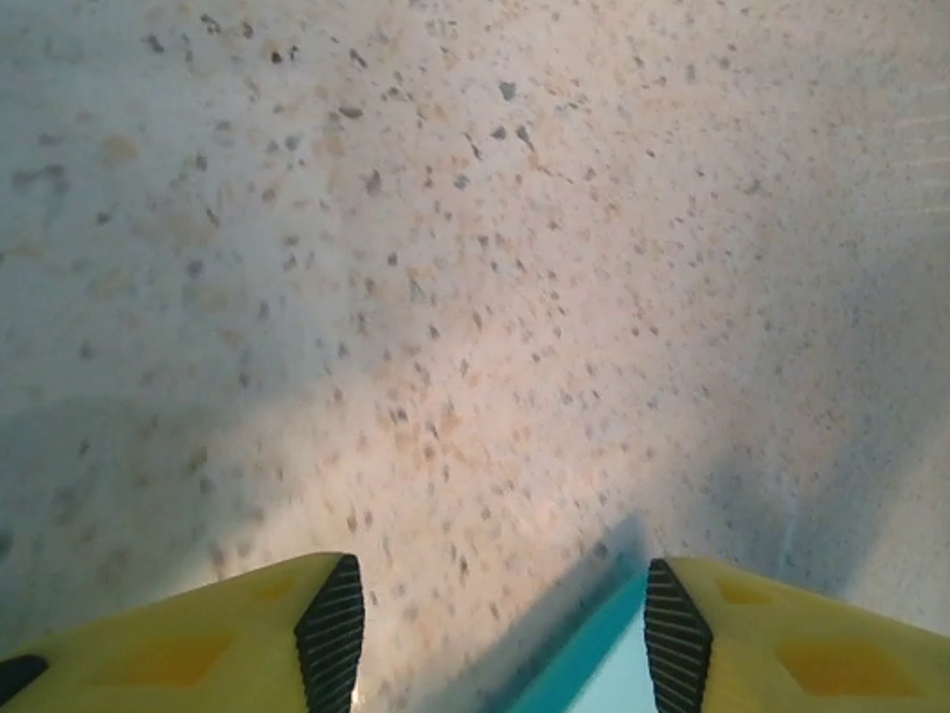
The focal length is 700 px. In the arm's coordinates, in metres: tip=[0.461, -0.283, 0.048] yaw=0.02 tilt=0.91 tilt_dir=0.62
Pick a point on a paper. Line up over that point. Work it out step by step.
Paper: at (576, 701)
Spot straight below the gripper: (357, 534)
Error right in the image ≈ 0.045 m
Error up in the image ≈ -0.042 m
Image right, in the arm's axes = (cos(yaw), sin(yaw)) = (cos(0.02), sin(0.02)) = (1.000, 0.020)
Image up, in the arm's axes = (-sin(yaw), cos(yaw)) = (-0.020, 1.000)
Move = error right · image right + error up · image up = 0.045 · (1.000, 0.020) + (-0.042) · (-0.020, 1.000) = (0.046, -0.041) m
New position = tip + move = (0.461, -0.283) + (0.046, -0.041) = (0.507, -0.324) m
Distance to move = √(0.046² + (-0.041)²) = 0.062 m
Lined up to begin with (within 0.02 m)? 0.062 ≥ 0.02, so no
